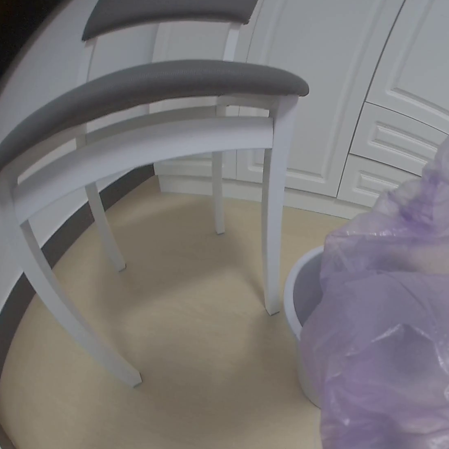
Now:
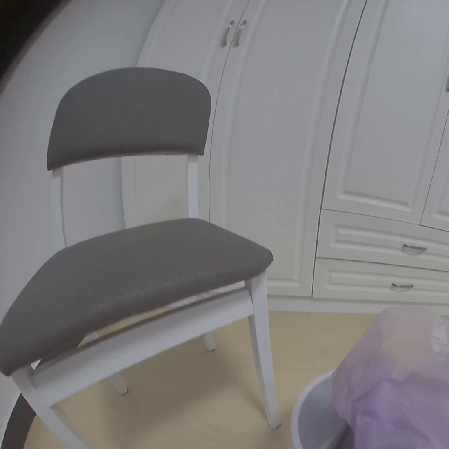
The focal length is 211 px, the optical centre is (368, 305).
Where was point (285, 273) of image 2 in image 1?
[313, 166]
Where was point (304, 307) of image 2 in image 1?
[325, 208]
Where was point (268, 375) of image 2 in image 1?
[274, 240]
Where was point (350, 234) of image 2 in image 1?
[390, 135]
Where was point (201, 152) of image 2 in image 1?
[245, 20]
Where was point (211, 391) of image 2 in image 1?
[212, 270]
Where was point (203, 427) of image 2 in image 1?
[195, 304]
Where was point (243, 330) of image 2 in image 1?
[257, 219]
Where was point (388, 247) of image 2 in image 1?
[429, 160]
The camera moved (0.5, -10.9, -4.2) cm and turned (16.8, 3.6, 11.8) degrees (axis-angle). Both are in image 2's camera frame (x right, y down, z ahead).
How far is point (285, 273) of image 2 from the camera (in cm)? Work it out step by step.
Same point in image 1: (313, 166)
Lens distortion: too large to triangulate
Estimated depth: about 79.5 cm
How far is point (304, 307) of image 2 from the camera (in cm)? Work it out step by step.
Same point in image 1: (325, 208)
Lens distortion: too large to triangulate
Estimated depth: about 90.6 cm
